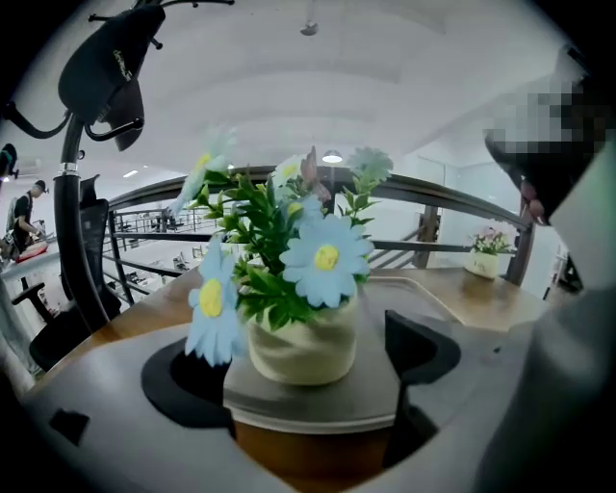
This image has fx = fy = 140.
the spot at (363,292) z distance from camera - 24.1 cm
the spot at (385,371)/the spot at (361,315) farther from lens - the spot at (361,315)
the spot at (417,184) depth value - 40.1 cm
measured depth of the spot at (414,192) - 40.8 cm
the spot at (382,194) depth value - 42.1 cm
